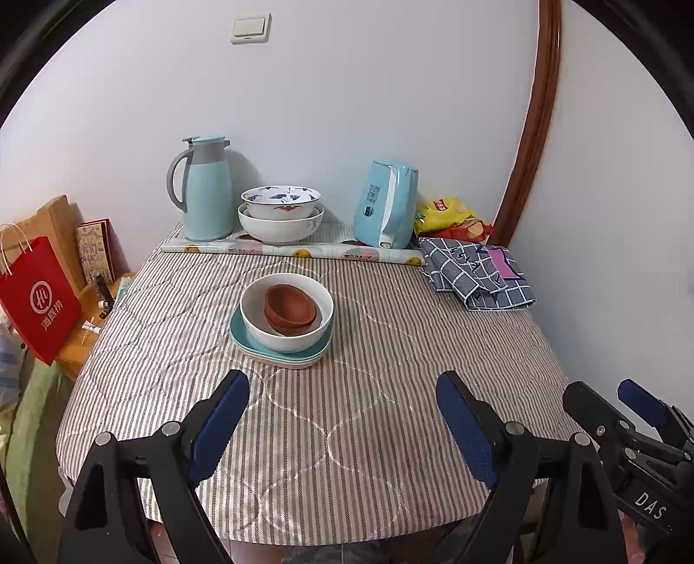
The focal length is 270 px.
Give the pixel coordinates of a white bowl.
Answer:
(286, 319)

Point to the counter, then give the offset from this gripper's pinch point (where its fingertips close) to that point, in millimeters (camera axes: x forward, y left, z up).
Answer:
(391,434), offset (168, -60, -130)

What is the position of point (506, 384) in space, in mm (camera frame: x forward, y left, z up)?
(370, -274, -138)

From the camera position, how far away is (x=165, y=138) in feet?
1.586

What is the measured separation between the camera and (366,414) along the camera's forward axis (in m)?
0.316

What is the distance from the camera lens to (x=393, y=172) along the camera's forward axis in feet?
1.646

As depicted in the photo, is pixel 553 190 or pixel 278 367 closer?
pixel 278 367

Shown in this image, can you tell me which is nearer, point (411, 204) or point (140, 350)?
point (140, 350)

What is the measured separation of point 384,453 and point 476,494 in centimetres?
13.9

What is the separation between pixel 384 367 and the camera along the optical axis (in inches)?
14.80

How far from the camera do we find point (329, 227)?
690mm

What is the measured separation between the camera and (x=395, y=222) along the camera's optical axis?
51.7 cm

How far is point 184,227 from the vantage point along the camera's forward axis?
0.539 metres

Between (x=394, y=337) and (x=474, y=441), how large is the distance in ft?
1.161

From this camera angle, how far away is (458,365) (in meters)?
0.395

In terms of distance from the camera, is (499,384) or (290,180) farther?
(290,180)

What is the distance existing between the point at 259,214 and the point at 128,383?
1.319ft

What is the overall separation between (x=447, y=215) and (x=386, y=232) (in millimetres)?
200

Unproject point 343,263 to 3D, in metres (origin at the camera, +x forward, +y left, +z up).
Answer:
(0.564, -0.001, 0.082)
